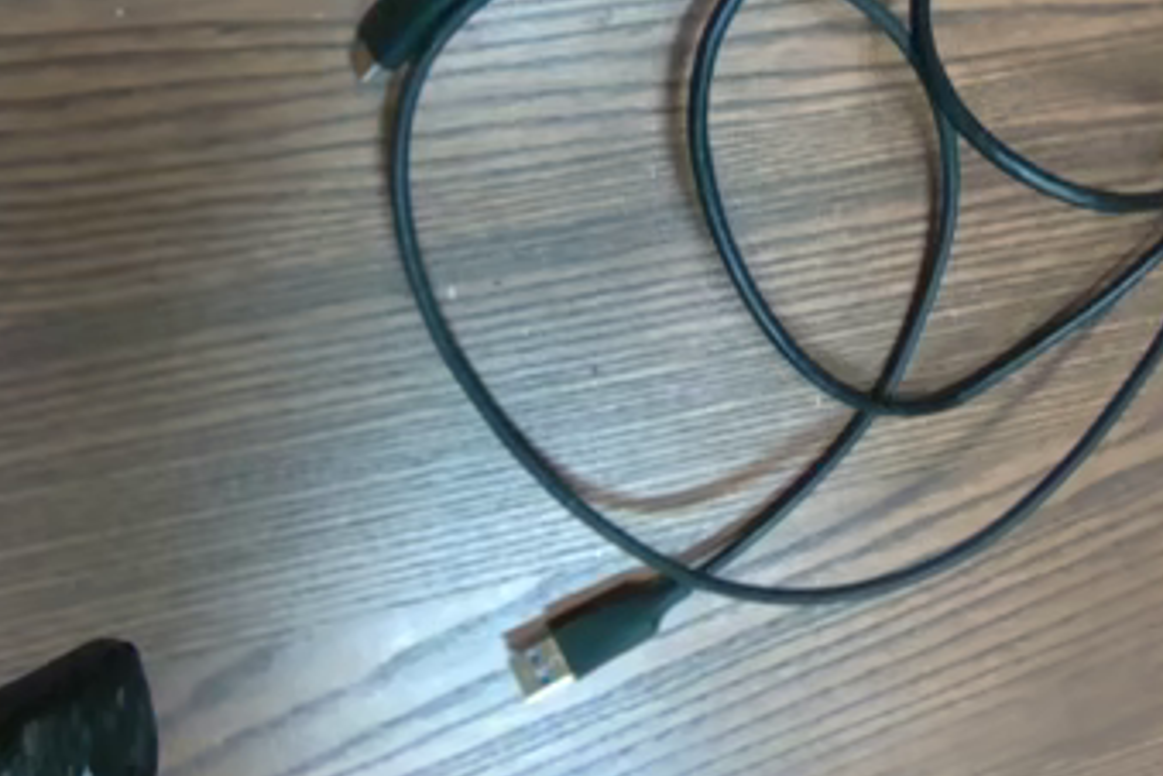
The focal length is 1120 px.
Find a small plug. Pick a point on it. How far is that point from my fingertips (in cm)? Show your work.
Where the fingertips would meet: pixel (698, 710), depth ≈ 9.5 cm
Small plug: pixel (612, 616), depth ≈ 28.8 cm
Ahead = object depth − fingertip depth = 28.8 − 9.5 = 19.3 cm
Right of the fingertips ≈ -2.4 cm
Down from the fingertips ≈ 4.4 cm
Straight-line distance = √(ahead² + right² + down²) = √(19.3² + (-2.4)² + 4.4²) = 19.9 cm
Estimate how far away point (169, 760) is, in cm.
27.5
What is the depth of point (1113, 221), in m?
0.30
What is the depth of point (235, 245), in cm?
23.9
